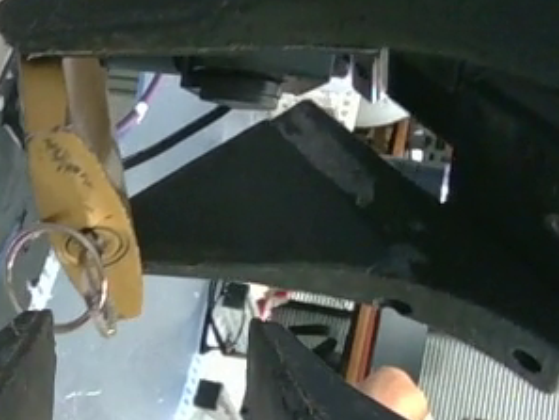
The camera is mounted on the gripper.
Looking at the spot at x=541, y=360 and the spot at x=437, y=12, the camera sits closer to the spot at x=437, y=12.
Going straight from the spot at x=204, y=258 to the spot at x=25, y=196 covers 10.4 in.
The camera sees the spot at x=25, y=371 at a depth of 4.3 in.
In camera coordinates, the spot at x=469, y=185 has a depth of 7.8 in.
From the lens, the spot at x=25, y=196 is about 17.2 in away.
